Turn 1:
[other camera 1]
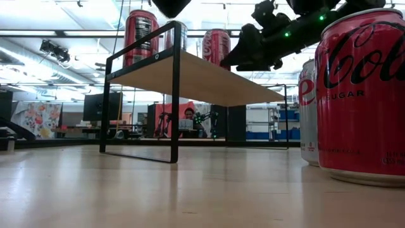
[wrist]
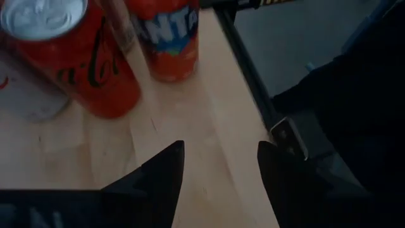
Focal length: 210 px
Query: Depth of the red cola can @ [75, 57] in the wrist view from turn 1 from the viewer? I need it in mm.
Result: 142 millimetres from the camera.
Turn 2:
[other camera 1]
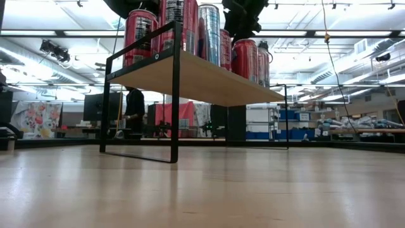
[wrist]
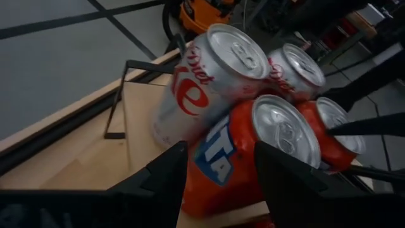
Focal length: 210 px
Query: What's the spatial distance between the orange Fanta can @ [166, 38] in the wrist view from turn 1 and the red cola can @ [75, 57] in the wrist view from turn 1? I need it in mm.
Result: It's about 75 millimetres.
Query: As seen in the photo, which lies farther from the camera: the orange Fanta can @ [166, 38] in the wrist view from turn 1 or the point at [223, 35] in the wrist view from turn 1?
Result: It would be the point at [223, 35] in the wrist view from turn 1.
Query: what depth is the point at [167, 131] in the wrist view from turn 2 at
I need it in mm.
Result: 195 millimetres.
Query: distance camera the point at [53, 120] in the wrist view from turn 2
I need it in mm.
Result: The camera is 300 millimetres from the point at [53, 120] in the wrist view from turn 2.
